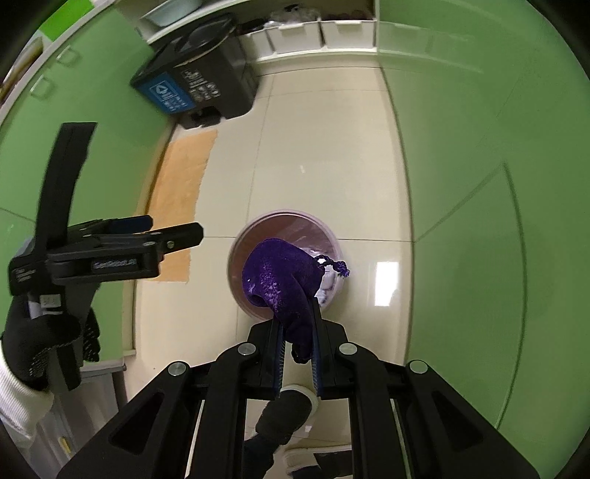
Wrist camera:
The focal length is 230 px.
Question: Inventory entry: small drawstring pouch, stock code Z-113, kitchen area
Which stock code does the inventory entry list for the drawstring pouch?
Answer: Z-113

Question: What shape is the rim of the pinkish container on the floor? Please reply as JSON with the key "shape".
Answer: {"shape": "round"}

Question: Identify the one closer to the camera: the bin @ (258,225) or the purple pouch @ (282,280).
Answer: purple pouch

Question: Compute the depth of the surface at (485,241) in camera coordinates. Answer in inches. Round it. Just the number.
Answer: 7

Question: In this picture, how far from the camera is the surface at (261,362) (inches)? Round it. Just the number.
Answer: 3

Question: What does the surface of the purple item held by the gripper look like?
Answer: It looks shiny and wrinkled.

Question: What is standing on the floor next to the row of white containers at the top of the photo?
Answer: A black bin is standing next to the white containers.

